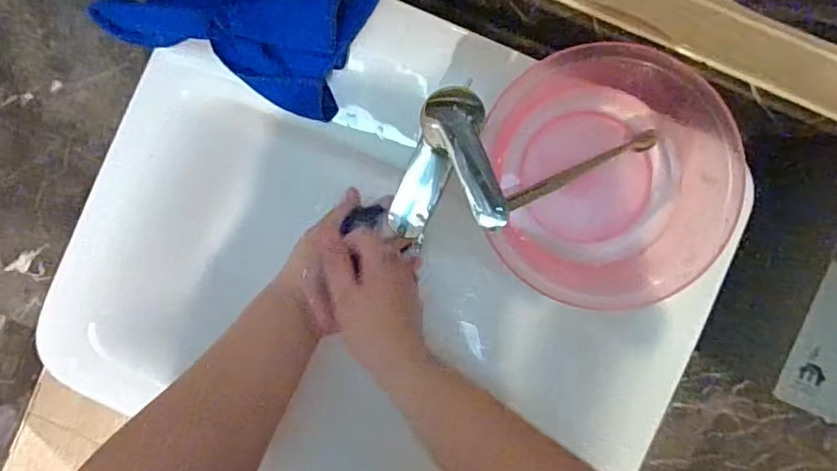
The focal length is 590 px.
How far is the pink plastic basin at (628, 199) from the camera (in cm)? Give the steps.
Edges: (616, 42), (616, 311)
Real span ~ 22.3 cm
Apparent span = 311 - 42 = 269 px
Distance = focal length * real span / apparent span = 590 * 22.3 / 269 = 48.9 cm
